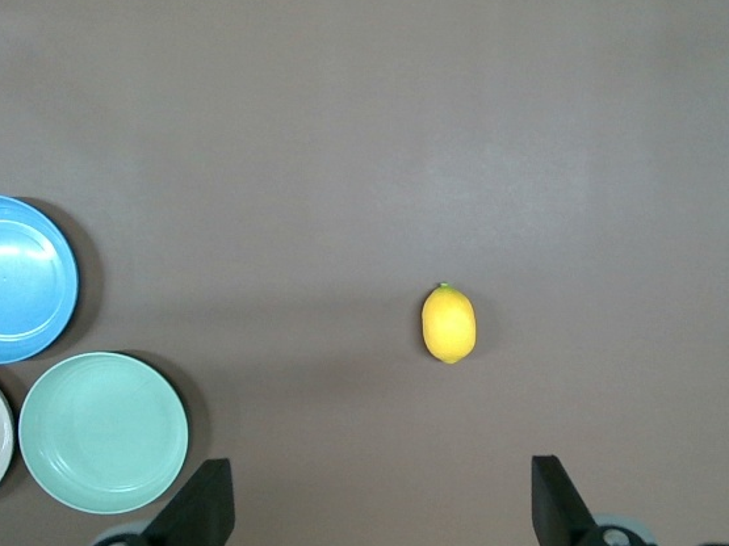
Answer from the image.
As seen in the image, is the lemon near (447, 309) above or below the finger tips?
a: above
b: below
a
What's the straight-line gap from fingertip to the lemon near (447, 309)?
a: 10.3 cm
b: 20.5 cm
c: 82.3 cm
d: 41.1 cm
d
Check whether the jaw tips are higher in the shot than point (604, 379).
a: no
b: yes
a
